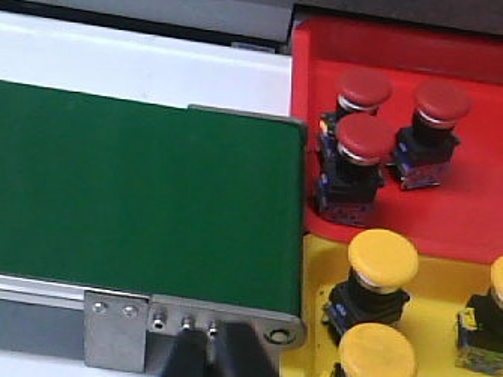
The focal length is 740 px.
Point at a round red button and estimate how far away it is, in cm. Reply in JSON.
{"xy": [367, 135], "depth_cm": 46.0}
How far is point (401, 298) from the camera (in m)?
0.407
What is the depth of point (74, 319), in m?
0.433
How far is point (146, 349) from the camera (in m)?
0.404
